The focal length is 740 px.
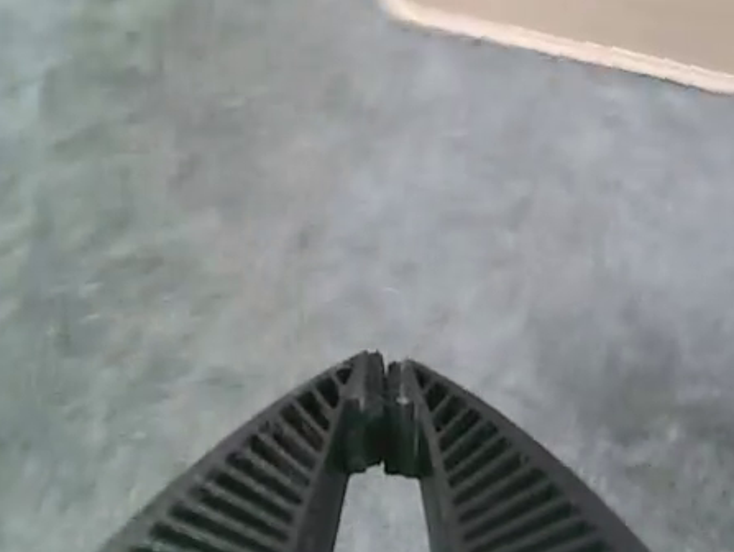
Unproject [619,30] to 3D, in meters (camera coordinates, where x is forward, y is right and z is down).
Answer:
(0.234, 0.083, -0.080)

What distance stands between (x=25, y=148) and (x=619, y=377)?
21.0cm

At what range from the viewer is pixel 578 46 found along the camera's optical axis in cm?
24.7

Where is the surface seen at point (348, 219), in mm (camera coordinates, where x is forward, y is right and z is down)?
(247, -6, -19)

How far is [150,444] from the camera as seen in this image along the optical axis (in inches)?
9.26

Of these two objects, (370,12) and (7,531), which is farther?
(370,12)

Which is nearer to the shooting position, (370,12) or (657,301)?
(657,301)

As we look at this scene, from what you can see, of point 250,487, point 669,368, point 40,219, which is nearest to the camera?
point 250,487

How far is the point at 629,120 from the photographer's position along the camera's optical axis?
0.808 ft

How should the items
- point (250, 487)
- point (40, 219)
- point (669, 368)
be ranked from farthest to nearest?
point (40, 219)
point (669, 368)
point (250, 487)

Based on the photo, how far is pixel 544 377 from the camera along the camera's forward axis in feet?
0.75

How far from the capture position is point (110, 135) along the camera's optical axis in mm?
261

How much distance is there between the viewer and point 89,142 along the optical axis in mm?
261

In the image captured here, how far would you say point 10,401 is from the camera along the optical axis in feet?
0.80

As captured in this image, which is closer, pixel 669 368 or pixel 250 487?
pixel 250 487

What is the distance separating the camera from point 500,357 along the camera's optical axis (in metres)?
0.23

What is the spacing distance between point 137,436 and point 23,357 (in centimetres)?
4.5

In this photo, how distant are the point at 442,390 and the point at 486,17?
0.551 ft

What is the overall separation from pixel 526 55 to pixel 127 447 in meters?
0.18

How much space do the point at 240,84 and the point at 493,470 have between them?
19.5 centimetres

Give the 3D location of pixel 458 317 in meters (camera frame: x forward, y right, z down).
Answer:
(0.236, 0.029, 0.013)

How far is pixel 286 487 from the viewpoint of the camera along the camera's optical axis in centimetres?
10.1

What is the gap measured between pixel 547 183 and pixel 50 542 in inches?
7.43
